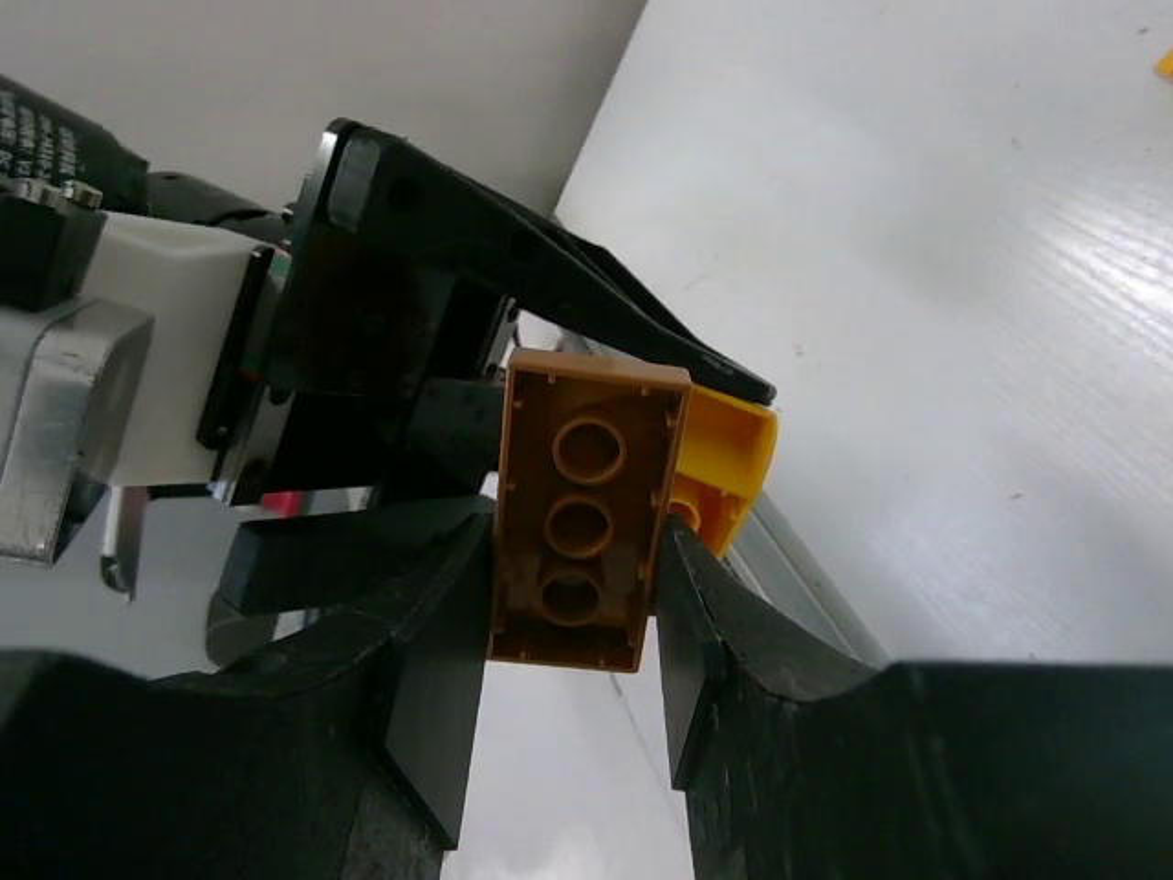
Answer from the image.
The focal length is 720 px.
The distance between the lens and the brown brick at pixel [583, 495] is 13.0 centimeters.
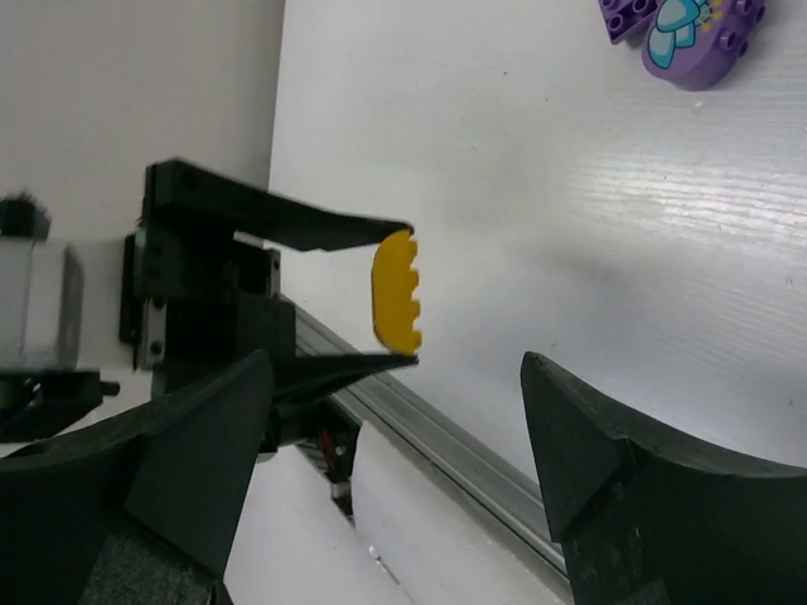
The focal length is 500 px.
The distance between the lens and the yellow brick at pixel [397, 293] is 25.1 centimeters.
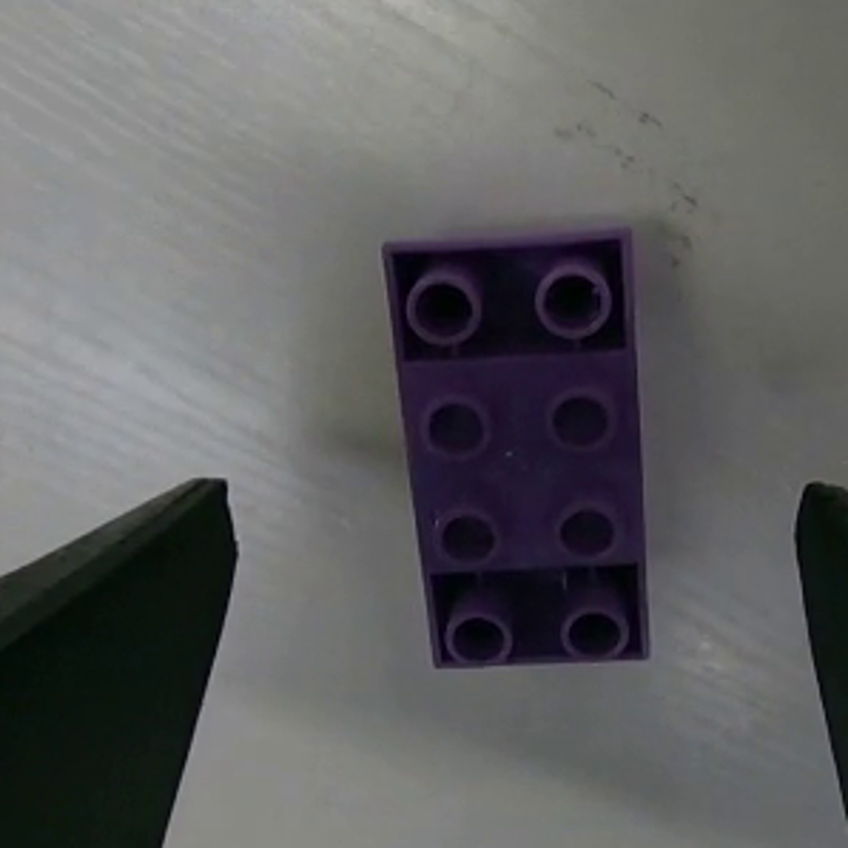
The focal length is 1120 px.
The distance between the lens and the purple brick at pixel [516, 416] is 14.6 centimeters.
